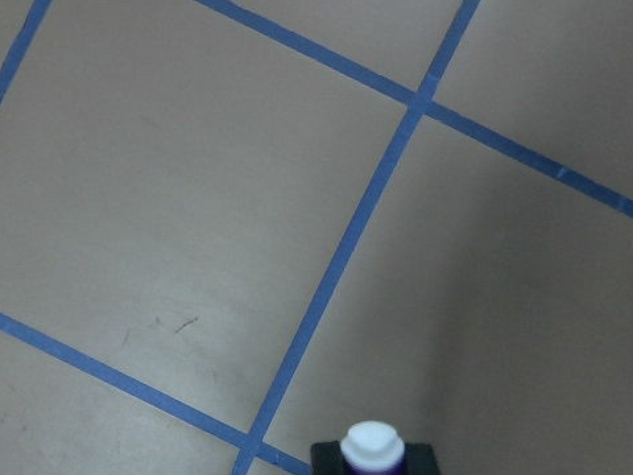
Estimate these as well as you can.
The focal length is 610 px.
**Give me the depth of the spot at x=455, y=79. Reply in plain English.**
Approximately 0.388 m.

**Give me the depth of the spot at x=340, y=256. Reply in plain English.**
Approximately 0.385 m.

**Give me the depth of the spot at x=474, y=93. Reply in plain English.**
Approximately 0.388 m.

